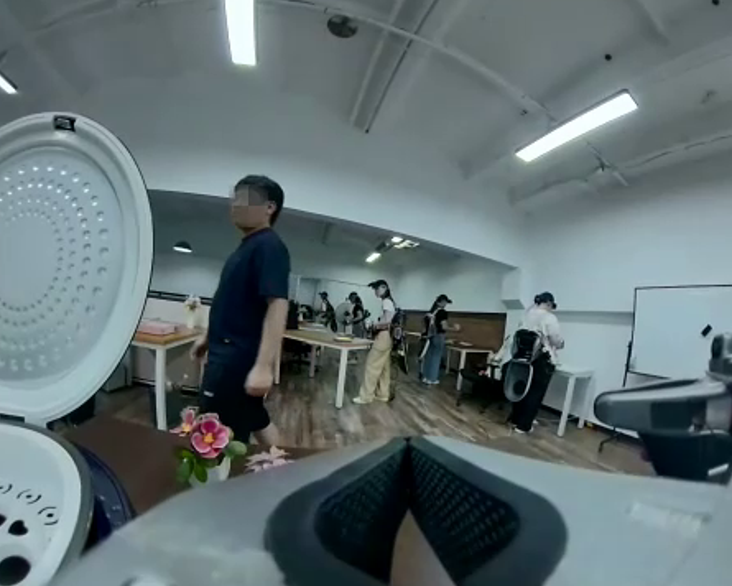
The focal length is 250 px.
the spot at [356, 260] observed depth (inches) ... 189.0
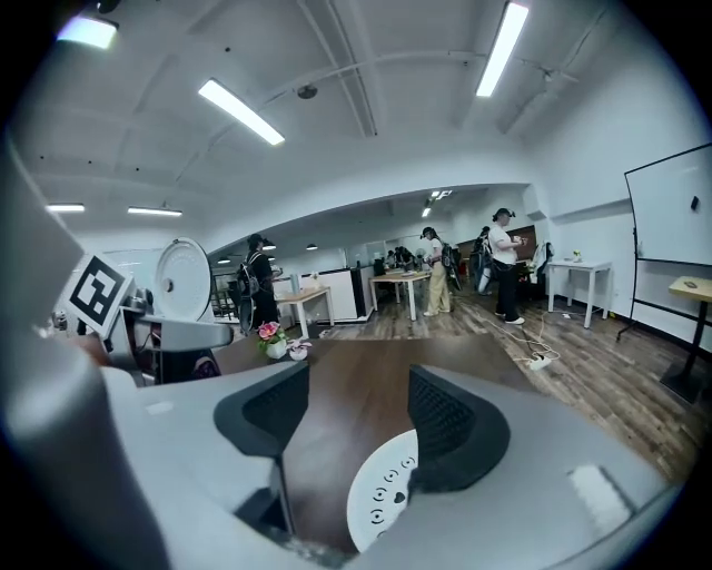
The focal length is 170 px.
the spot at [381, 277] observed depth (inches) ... 134.1
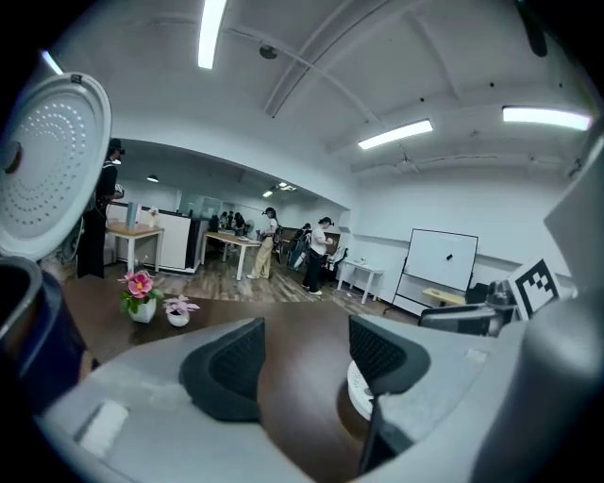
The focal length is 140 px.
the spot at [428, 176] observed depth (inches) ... 86.9
